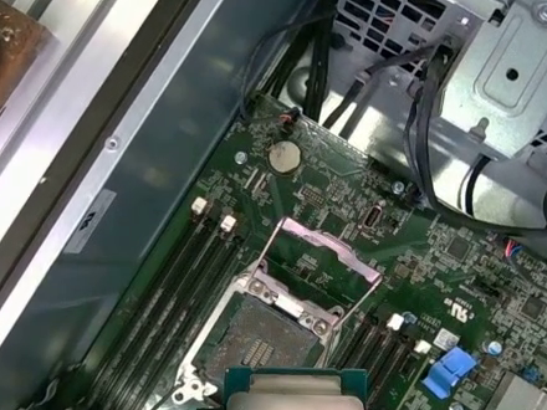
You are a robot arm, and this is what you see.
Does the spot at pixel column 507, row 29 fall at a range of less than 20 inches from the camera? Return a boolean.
true
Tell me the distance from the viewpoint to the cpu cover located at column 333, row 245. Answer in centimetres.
It's roughly 30.8 centimetres from the lens.
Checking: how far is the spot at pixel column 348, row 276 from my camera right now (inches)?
12.0 inches.
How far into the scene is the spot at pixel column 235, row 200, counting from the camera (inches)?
Close to 12.2 inches.
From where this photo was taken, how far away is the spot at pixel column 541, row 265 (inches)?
About 12.1 inches.
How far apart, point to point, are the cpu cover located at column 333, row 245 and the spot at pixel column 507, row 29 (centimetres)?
I'd say 14.8 centimetres.
